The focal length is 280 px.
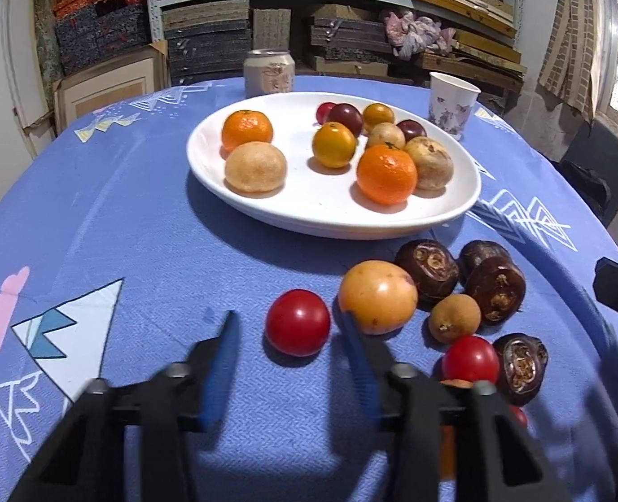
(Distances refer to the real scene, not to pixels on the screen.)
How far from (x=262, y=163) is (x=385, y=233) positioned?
0.096 m

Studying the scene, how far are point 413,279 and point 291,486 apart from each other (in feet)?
0.398

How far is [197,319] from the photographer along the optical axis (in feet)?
0.452

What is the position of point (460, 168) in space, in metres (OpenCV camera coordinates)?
(0.142, -0.076, 0.222)

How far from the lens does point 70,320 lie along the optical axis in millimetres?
125

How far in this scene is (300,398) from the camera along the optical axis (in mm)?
115

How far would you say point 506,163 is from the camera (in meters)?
0.305

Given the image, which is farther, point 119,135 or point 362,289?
point 119,135

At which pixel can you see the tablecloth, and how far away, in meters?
[123,233], 0.177 meters

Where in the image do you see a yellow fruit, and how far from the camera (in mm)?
(378, 296), 124 mm

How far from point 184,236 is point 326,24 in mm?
1264

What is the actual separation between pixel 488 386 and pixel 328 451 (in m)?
0.073

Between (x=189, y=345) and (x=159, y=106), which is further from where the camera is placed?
(x=159, y=106)

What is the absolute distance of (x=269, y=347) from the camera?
13.2cm

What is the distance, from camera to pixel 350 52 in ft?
3.367

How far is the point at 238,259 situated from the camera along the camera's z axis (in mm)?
167

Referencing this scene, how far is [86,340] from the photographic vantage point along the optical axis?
118 millimetres

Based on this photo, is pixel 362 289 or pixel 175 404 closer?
pixel 175 404

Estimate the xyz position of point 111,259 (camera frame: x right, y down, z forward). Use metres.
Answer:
(-0.139, 0.006, 0.160)

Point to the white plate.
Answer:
(199, 152)
